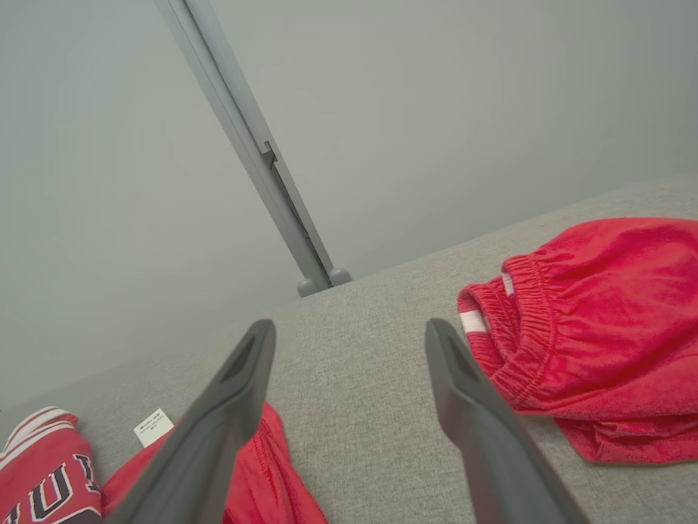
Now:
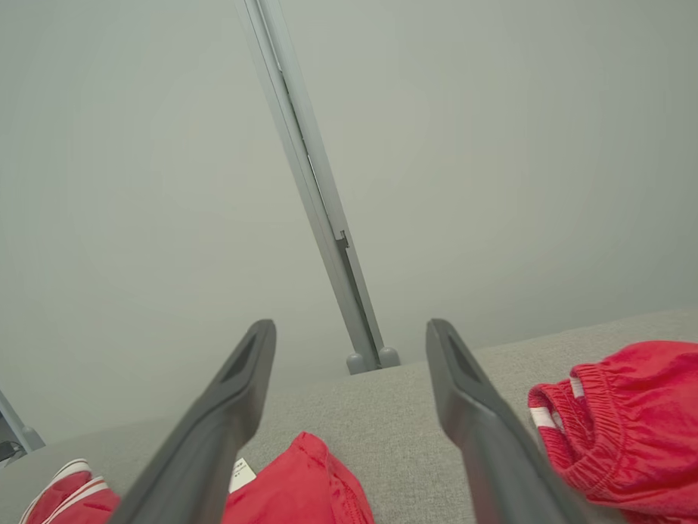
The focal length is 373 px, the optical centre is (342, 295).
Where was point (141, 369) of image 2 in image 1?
[82, 326]
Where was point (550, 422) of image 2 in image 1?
[480, 326]
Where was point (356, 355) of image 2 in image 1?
[306, 281]
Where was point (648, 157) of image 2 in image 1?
[599, 18]
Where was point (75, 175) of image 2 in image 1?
out of view
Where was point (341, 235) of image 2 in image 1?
[266, 148]
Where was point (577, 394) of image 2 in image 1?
[509, 292]
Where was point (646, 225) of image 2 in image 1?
[598, 100]
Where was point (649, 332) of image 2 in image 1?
[596, 215]
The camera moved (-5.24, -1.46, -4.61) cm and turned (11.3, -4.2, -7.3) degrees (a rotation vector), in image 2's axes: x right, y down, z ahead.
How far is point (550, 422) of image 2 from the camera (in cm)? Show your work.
Same point in image 1: (480, 326)
Lens distortion: small
Corrected for the turn = (480, 326) rotated by (-11.3, 4.2, 7.3) degrees = (508, 425)
Disparity in x = 508 - 550 = -42 px
Pixels from centre = 508 - 342 = 166 px
Depth = (focal length · move right - pixels from centre · move ahead) / disparity = (373 · (-5.24) - 166 · (-4.61)) / (-42) = (-1954.52 - (-765.26)) / (-42) = -1189.26 / (-42) = 28.3 cm
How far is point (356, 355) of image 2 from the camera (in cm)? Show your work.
Same point in image 1: (306, 281)
Lens distortion: small
Corrected for the turn = (306, 281) rotated by (-11.3, 4.2, 7.3) degrees = (331, 352)
Disparity in x = 331 - 356 = -25 px
Pixels from centre = 331 - 342 = -11 px
Depth = (focal length · move right - pixels from centre · move ahead) / disparity = (373 · (-5.24) - (-11) · (-4.61)) / (-25) = (-1954.52 - 50.71) / (-25) = -2005.23 / (-25) = 80.2 cm
